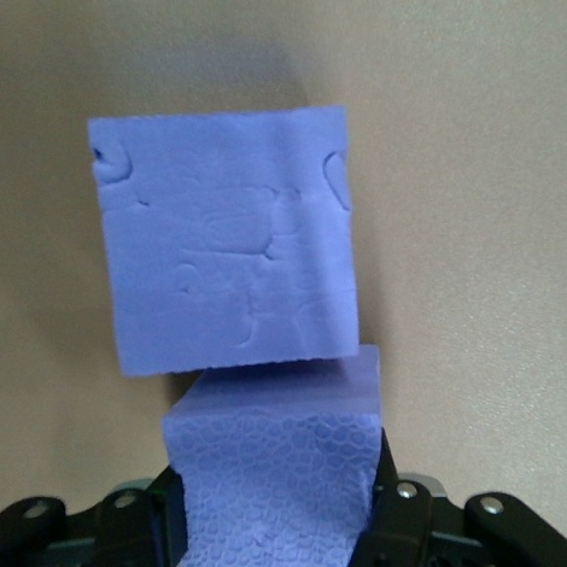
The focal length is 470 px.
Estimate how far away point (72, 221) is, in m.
0.175
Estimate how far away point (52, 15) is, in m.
0.166
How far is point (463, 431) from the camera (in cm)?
17.9
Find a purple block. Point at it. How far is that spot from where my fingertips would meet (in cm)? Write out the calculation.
Where the fingertips would meet: pixel (289, 449), depth ~ 16.4 cm
Purple block: pixel (274, 472), depth ~ 12.0 cm
Ahead = object depth - fingertip depth = 12.0 - 16.4 = -4.4 cm
Right of the fingertips ~ -0.1 cm
Down from the fingertips ~ -1.0 cm
Distance = sqrt(ahead**2 + right**2 + down**2) = sqrt((-4.4)**2 + (-0.1)**2 + (-1.0)**2) = 4.5 cm
